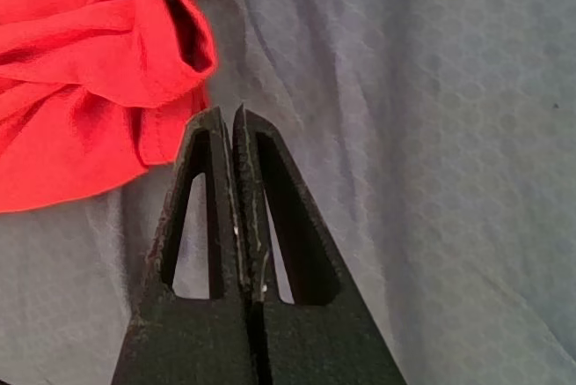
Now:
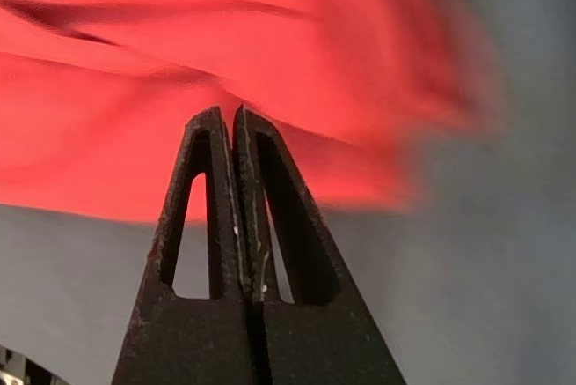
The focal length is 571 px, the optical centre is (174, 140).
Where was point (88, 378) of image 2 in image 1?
[29, 371]
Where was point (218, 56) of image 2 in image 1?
[73, 67]
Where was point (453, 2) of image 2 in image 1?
[230, 12]
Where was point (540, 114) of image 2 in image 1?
[295, 80]
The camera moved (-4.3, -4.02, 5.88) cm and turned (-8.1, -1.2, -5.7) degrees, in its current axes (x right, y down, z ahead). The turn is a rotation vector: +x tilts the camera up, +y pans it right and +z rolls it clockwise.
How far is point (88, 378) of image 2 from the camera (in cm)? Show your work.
Match in image 1: (29, 371)
Lens distortion: small
Without the rotation = (29, 371) rotated by (8.1, 1.2, 5.7) degrees = (30, 267)
Shift in y = 267 - 378 = -111 px
Pixels from centre = 267 - 140 = 127 px
Depth = (focal length * move down - pixels from centre * move ahead) / shift = (571 * (-4.02) - 127 * 5.88) / (-111) = (-2295.42 - 746.76) / (-111) = -3042.18 / (-111) = 27.4 cm
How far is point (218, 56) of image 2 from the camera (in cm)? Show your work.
Match in image 1: (73, 67)
Lens distortion: small
Without the rotation = (73, 67) rotated by (8.1, 1.2, 5.7) degrees = (94, -26)
Shift in x = 94 - 218 = -124 px
Pixels from centre = 94 - 174 = -80 px
Depth = (focal length * move right - pixels from centre * move ahead) / shift = (571 * (-4.3) - (-80) * 5.88) / (-124) = (-2455.3 - (-470.4)) / (-124) = -1984.9 / (-124) = 16.0 cm
